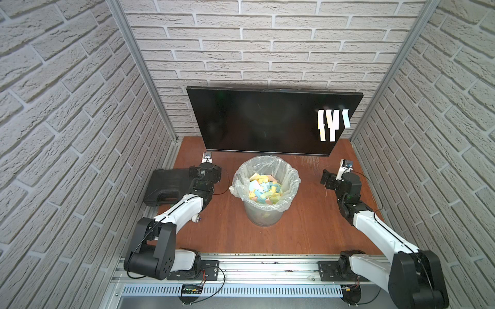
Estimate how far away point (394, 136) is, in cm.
89.9
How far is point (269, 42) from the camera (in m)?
0.819
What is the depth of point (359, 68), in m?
0.915
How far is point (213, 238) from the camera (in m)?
0.841
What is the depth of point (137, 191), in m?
0.879
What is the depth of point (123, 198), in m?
0.789
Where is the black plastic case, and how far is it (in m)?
(164, 184), 0.932 m
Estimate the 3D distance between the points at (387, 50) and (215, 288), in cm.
125.3
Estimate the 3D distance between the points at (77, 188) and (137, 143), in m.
0.338
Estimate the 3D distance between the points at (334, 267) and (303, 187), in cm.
38.3
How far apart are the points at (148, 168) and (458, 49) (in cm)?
134.0
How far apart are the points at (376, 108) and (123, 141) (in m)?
1.267
